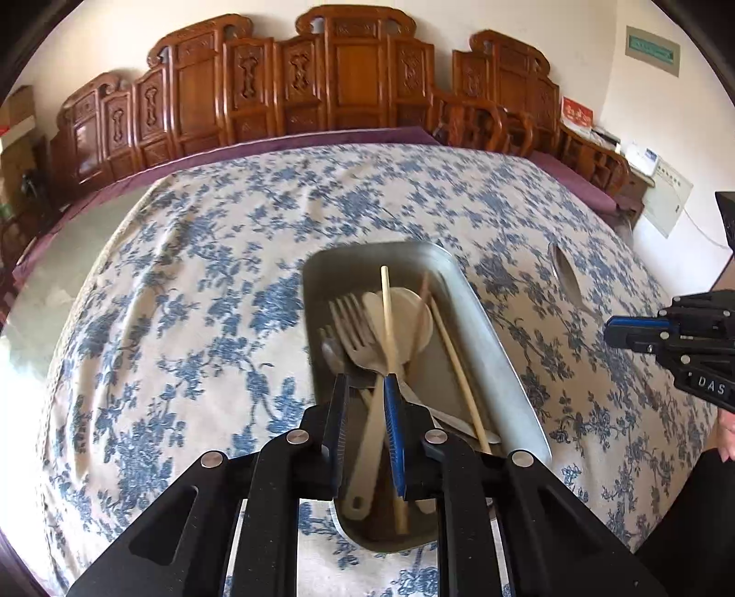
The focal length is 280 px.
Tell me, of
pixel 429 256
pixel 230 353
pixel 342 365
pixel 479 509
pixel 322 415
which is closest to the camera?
pixel 479 509

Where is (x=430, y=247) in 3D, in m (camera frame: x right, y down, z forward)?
(0.054, -0.055, 0.231)

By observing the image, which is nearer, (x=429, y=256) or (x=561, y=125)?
(x=429, y=256)

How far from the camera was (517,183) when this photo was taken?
492 millimetres

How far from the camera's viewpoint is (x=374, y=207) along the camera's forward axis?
370mm

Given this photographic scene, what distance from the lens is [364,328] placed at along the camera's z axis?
20.5cm

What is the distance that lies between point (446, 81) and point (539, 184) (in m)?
0.91

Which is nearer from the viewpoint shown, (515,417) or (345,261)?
(515,417)

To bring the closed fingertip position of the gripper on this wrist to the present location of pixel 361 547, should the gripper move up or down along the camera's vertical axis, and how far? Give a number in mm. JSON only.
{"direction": "down", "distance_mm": 71}

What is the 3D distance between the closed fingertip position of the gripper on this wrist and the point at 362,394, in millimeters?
68

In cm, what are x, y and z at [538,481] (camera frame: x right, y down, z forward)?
(4.5, 4.4, 5.4)

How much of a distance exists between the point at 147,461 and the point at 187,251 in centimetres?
25.3

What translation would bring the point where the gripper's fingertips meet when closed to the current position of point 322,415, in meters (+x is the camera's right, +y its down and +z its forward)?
(-0.015, 0.001, -0.038)

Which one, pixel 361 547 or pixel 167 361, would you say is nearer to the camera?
pixel 361 547

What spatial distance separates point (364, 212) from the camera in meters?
0.36

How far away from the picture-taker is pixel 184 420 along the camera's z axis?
0.573 feet

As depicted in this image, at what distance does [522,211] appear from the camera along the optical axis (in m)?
0.41

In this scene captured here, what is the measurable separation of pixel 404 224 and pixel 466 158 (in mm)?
370

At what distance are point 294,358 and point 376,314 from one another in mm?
73

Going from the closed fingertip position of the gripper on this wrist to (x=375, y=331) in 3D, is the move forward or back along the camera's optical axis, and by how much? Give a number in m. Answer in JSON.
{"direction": "forward", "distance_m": 0.074}

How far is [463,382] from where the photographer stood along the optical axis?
200mm

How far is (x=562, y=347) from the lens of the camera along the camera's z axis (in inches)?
9.18

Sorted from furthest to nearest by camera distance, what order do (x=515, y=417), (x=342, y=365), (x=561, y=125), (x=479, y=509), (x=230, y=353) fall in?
(x=561, y=125) → (x=230, y=353) → (x=342, y=365) → (x=515, y=417) → (x=479, y=509)

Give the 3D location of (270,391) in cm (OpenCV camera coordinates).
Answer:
(-7.2, 6.0, 19.8)

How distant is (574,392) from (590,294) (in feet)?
0.55

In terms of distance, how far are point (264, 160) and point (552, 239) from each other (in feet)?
1.81

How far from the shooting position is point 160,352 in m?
0.21
